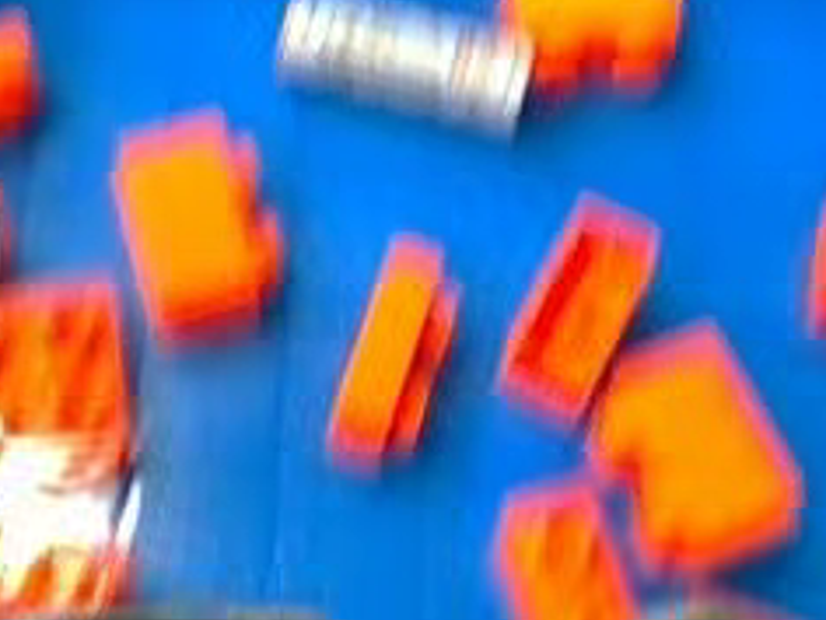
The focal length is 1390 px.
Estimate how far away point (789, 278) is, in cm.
23.9
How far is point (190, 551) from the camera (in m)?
0.213
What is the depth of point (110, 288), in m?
0.233
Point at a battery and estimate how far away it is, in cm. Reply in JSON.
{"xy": [376, 50], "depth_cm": 24.5}
